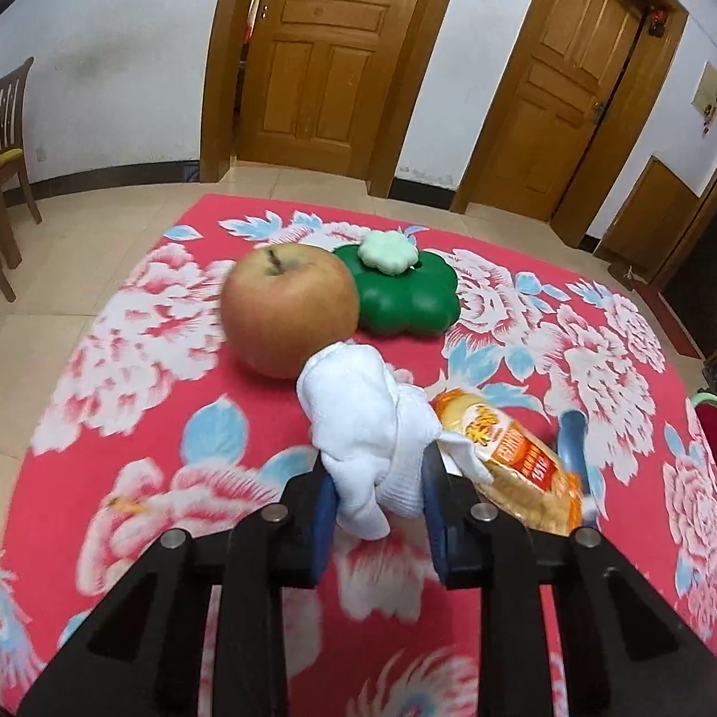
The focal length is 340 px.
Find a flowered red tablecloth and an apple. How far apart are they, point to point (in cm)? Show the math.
Flowered red tablecloth: pixel (164, 381), depth ≈ 15.7 cm
Apple: pixel (291, 311), depth ≈ 13.9 cm
Difference in the image plane ≈ 8.5 cm
Depth difference = 15.7 - 13.9 = 1.8 cm
Distance = √(difference in the image plane² + depth difference²) = √(8.5² + 1.8²) = 8.7 cm
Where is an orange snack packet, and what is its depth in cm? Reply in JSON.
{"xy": [506, 465], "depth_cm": 13.3}
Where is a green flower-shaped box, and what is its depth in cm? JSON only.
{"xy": [404, 291], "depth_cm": 21.0}
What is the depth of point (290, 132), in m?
1.53
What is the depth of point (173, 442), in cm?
13.8
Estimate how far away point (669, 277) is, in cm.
206.3
